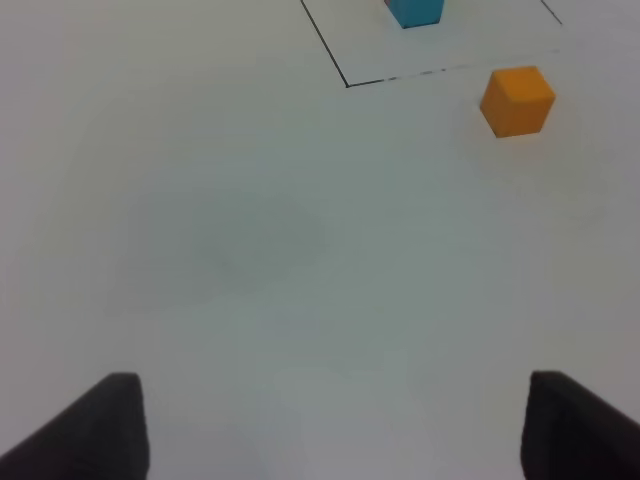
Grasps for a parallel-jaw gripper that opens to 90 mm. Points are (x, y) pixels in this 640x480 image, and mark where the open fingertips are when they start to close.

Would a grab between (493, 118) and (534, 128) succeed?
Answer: No

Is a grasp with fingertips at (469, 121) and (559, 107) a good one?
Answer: Yes

